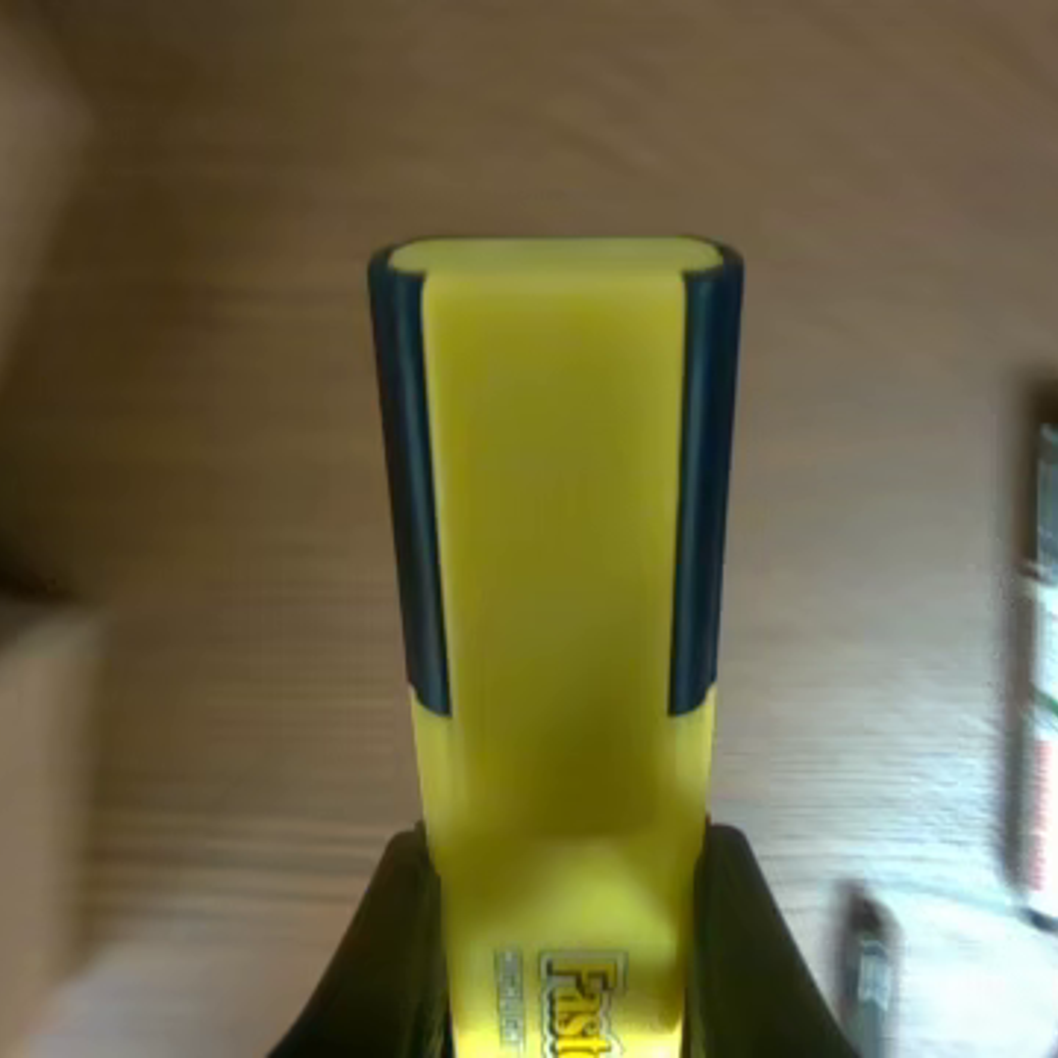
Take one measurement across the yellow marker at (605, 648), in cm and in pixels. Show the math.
Physical size ≈ 2.4 cm
Opposite edges: (407, 648), (715, 648)
Size in the image = 715 - 407 = 308 px
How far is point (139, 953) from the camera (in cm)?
29.0
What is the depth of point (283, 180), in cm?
22.2
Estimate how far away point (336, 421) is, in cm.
23.9
